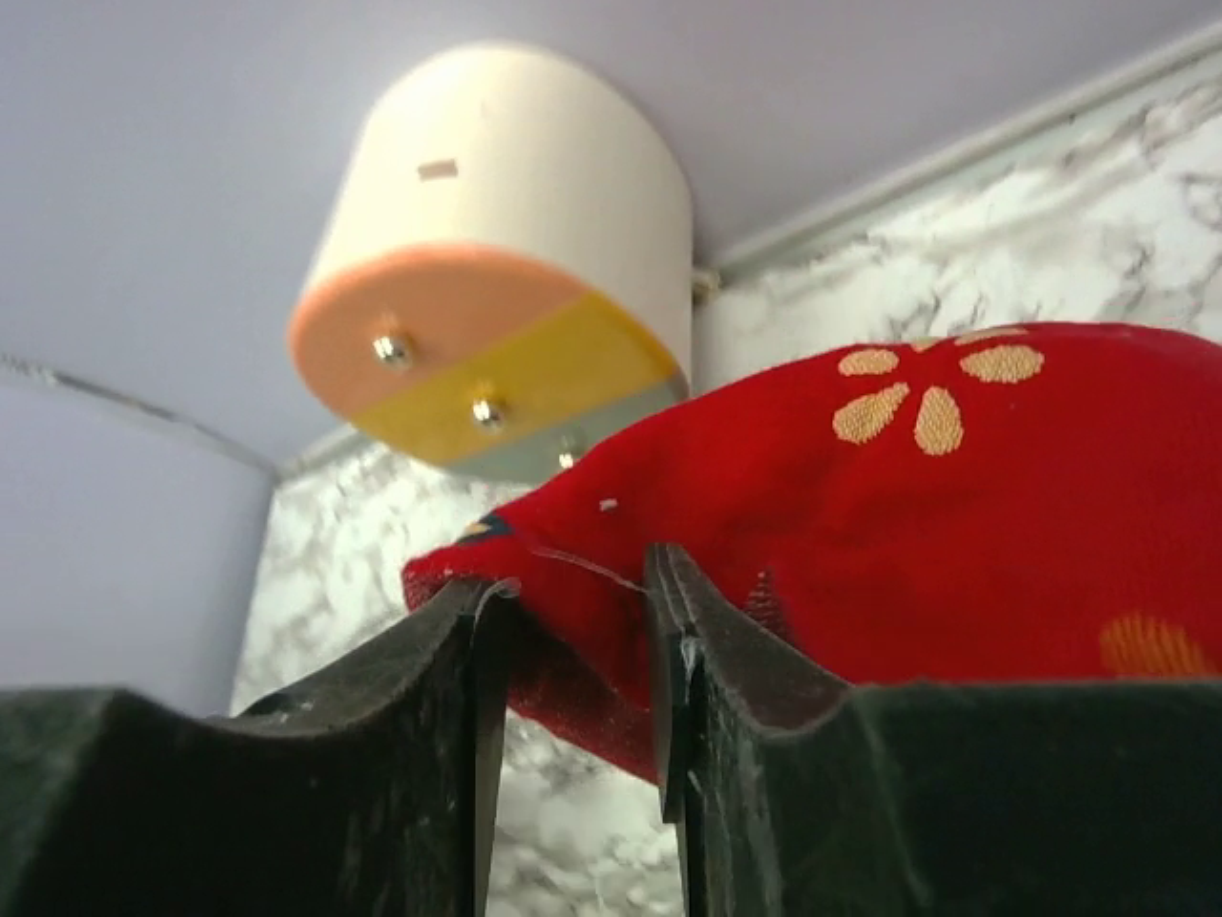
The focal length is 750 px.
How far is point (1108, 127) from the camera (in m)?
0.414
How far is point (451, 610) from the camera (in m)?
0.105
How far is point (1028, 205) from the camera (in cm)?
42.9
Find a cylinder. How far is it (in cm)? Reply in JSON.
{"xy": [499, 251], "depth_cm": 36.1}
